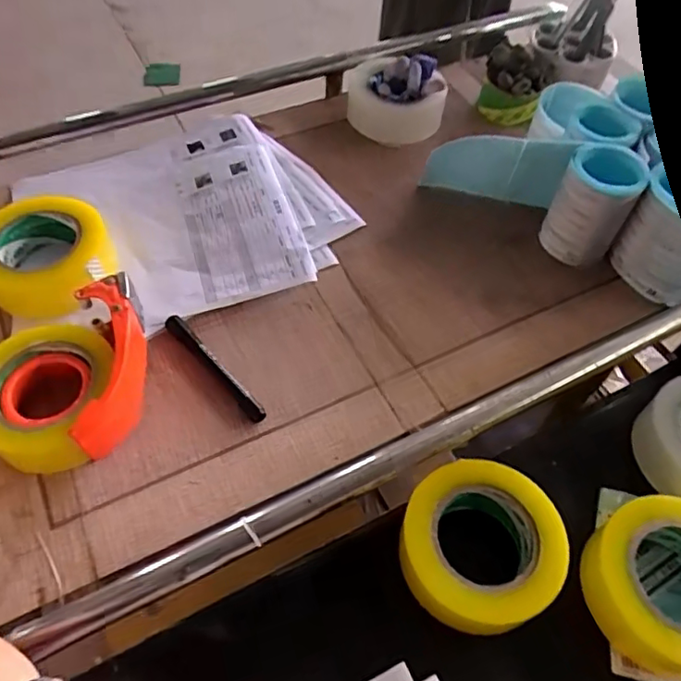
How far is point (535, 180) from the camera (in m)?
0.598
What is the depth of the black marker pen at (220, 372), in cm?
53.3
